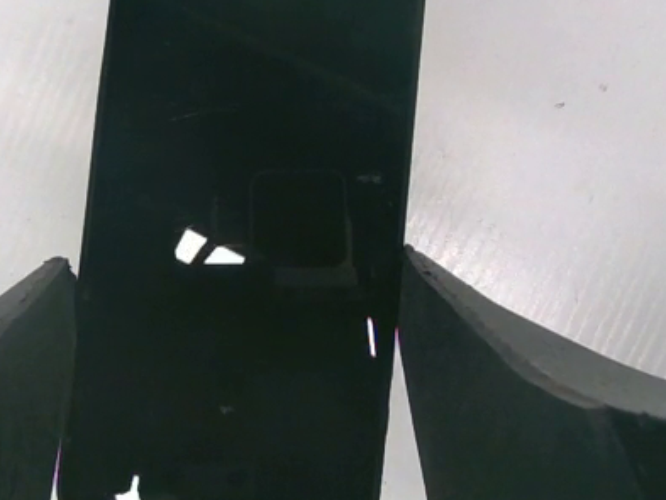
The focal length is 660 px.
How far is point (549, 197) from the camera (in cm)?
24.0
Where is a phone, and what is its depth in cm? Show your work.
Position in the image: (239, 275)
Edge pixels: (87, 216), (402, 246)
Span in the image = √((402 - 87)² + (246 - 216)²) = 316 px
Actual span ≈ 6.8 cm
Depth = focal length × actual span / span in the image = 660 × 6.8 / 316 = 14.2 cm
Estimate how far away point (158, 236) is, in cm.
14.4
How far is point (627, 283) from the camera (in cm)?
23.8
